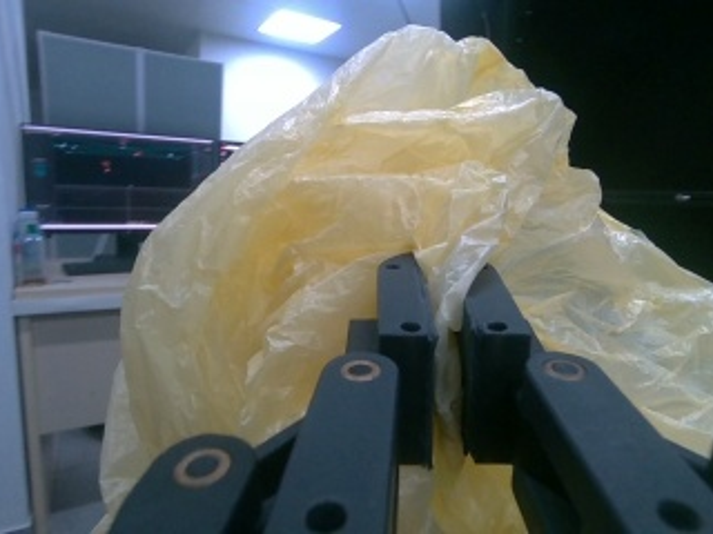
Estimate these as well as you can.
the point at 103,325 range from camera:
1.418m.
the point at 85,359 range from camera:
1.419m.
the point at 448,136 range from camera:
0.143m.
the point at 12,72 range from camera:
1.411m.
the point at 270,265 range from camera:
0.134m.
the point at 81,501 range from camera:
1.511m.
